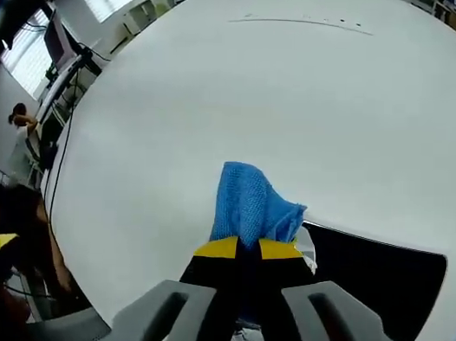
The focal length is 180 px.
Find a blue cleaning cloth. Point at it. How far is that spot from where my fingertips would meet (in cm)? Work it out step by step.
Where the fingertips would meet: at (252, 231), depth ~ 12.8 cm
Blue cleaning cloth: at (251, 214), depth ~ 10.8 cm
Forward = object depth - fingertip depth = 10.8 - 12.8 = -2.0 cm
Right of the fingertips ~ -0.3 cm
Down from the fingertips ~ -2.0 cm
Total distance = sqrt(forward**2 + right**2 + down**2) = sqrt((-2.0)**2 + (-0.3)**2 + (-2.0)**2) = 2.8 cm
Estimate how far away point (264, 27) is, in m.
0.277
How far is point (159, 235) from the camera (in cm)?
15.3
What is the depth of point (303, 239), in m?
0.118
